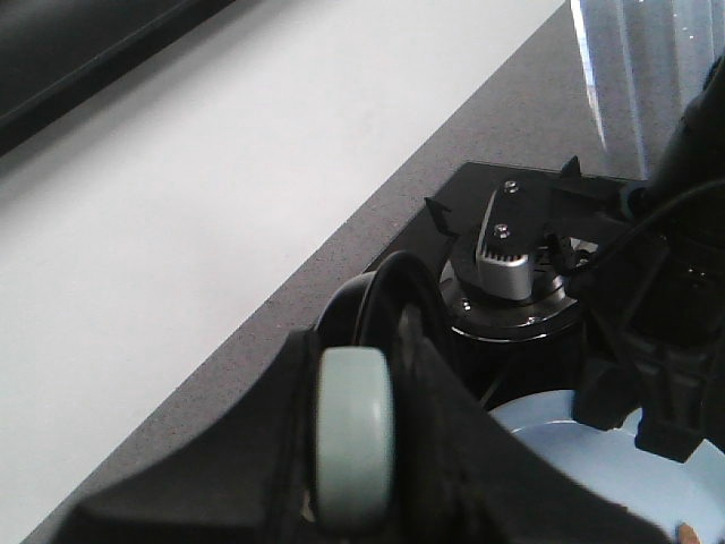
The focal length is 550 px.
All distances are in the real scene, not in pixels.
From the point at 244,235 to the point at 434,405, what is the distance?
0.568 meters

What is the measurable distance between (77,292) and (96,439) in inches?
6.33

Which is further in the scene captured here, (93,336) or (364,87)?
(364,87)

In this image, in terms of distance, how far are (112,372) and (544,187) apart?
0.476 m

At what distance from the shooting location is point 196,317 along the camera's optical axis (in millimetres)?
618

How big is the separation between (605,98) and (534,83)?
0.125m

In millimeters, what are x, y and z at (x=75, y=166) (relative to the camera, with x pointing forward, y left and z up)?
(496, 255, 72)

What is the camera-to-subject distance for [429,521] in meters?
0.075

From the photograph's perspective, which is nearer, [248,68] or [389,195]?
[248,68]

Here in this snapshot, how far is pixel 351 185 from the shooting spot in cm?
73.1

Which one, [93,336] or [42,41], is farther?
[93,336]

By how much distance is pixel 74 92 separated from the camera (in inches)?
16.80

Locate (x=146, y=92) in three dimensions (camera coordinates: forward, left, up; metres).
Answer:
(0.523, 0.203, 0.144)

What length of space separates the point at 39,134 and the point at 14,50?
0.283 ft

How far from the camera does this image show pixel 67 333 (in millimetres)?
526

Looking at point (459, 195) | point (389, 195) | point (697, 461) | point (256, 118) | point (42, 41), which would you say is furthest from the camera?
point (389, 195)

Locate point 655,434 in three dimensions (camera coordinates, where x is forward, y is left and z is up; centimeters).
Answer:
(24.9, -13.0, -8.4)

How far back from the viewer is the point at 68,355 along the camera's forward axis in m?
0.531

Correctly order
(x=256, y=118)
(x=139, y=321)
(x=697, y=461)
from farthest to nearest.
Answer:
(x=256, y=118)
(x=139, y=321)
(x=697, y=461)

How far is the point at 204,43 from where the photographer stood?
550mm

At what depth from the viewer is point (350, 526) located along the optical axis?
88 mm

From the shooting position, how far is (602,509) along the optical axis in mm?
63

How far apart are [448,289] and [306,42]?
32.2 centimetres
